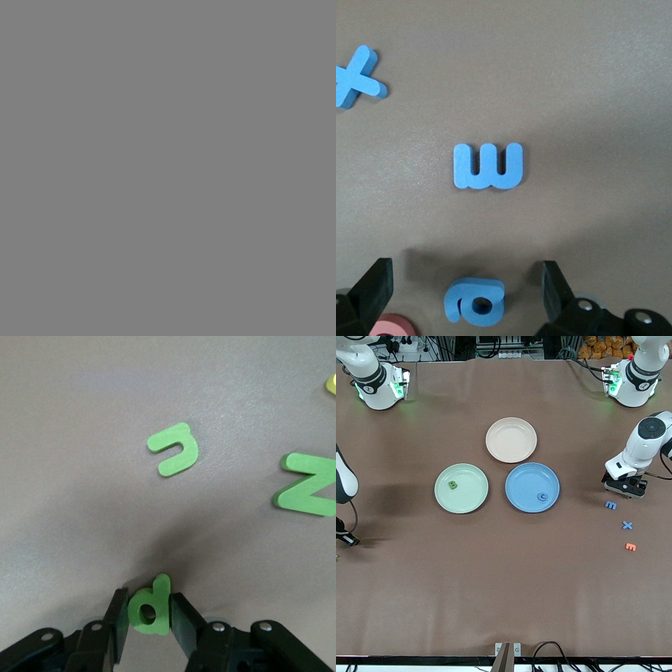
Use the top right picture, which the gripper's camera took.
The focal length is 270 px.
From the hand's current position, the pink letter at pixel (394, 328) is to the left.
